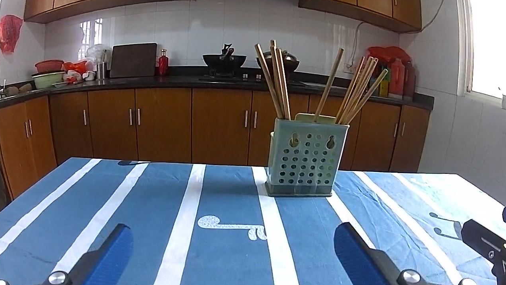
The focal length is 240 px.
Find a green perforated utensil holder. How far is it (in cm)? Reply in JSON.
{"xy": [305, 153], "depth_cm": 40.6}
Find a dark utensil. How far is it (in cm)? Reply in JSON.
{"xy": [289, 60], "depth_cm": 158.3}
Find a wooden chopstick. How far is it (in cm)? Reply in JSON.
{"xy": [267, 78], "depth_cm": 34.5}
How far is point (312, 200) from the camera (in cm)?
42.6
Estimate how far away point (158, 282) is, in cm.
23.2
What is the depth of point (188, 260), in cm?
27.0
